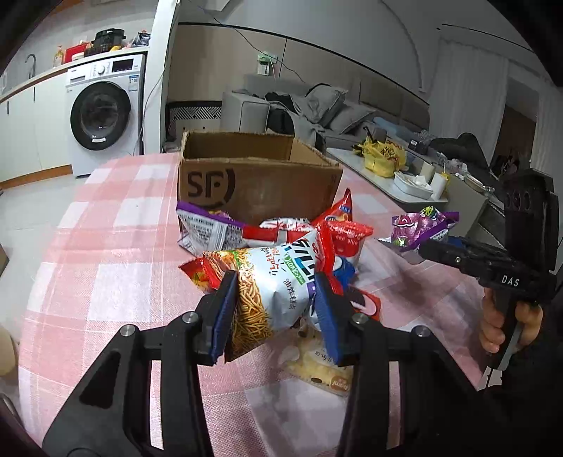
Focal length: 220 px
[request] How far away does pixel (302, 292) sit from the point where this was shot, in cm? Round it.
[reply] 11 cm.
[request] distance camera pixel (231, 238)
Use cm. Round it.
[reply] 29 cm.
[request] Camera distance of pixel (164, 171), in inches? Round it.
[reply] 23 in.
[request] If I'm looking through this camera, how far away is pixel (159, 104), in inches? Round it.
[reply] 69 in.
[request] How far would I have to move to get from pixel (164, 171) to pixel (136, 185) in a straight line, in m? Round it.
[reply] 0.11 m.
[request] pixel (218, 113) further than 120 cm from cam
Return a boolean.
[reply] True
